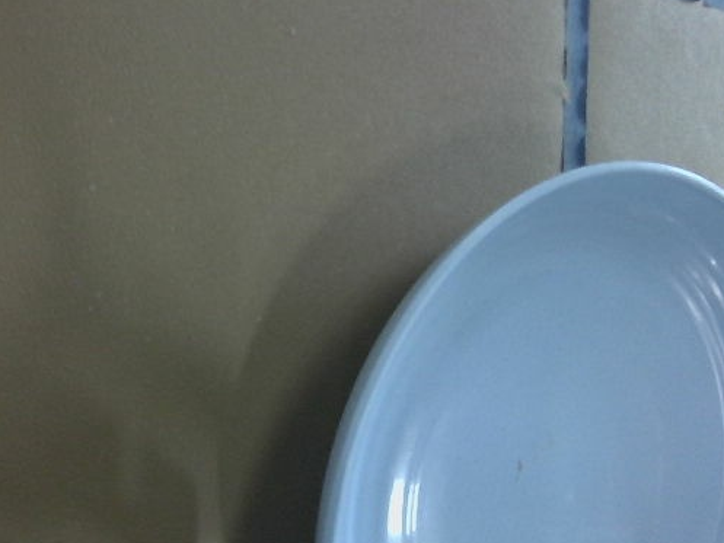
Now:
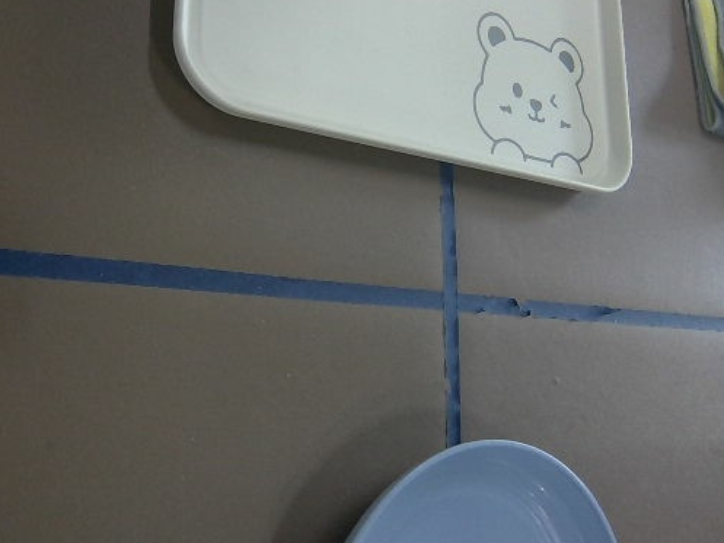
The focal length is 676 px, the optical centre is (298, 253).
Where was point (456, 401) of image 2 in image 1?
[580, 119]
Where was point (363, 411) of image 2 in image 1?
[427, 114]
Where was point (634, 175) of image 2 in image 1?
out of view
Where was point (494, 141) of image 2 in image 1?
out of view
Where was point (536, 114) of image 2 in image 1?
out of view
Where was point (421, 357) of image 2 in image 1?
[527, 38]
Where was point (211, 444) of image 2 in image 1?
[149, 135]
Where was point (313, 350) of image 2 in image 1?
out of view
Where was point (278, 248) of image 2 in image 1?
out of view
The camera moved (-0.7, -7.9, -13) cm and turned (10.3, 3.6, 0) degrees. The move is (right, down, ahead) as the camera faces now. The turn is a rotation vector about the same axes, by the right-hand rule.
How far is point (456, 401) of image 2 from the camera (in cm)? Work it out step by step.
Same point in image 1: (580, 119)
Lens distortion: small
Corrected for the turn = (580, 119) rotated by (-10.3, -3.6, 0) degrees = (527, 244)
Parallax in y = 244 - 401 = -157 px
Pixels from centre = 244 - 253 = -9 px
Depth = (focal length * move down - pixels from centre * move ahead) / parallax = (676 * (-7.9) - (-9) * (-13)) / (-157) = (-5340.4 - 117) / (-157) = -5457.4 / (-157) = 34.8 cm
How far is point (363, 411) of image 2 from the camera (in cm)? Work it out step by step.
Same point in image 1: (427, 114)
Lens distortion: small
Corrected for the turn = (427, 114) rotated by (-10.3, -3.6, 0) degrees = (381, 238)
Parallax in y = 238 - 411 = -173 px
Pixels from centre = 238 - 253 = -15 px
Depth = (focal length * move down - pixels from centre * move ahead) / parallax = (676 * (-7.9) - (-15) * (-13)) / (-173) = (-5340.4 - 195) / (-173) = -5535.4 / (-173) = 32.0 cm
